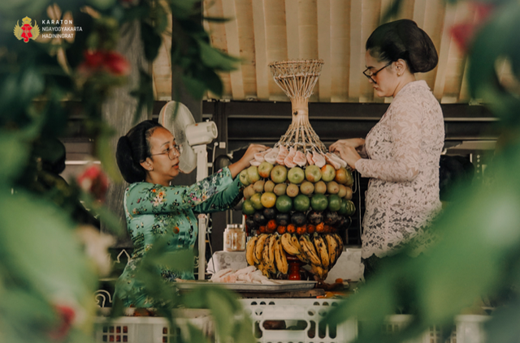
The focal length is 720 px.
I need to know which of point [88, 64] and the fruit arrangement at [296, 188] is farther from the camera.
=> The fruit arrangement at [296, 188].
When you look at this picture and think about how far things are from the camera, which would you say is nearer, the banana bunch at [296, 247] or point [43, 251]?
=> Point [43, 251].
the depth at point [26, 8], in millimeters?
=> 1289 mm.
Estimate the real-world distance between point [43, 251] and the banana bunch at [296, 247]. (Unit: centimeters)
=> 167.9 cm.
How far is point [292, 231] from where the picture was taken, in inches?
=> 111.8 in.
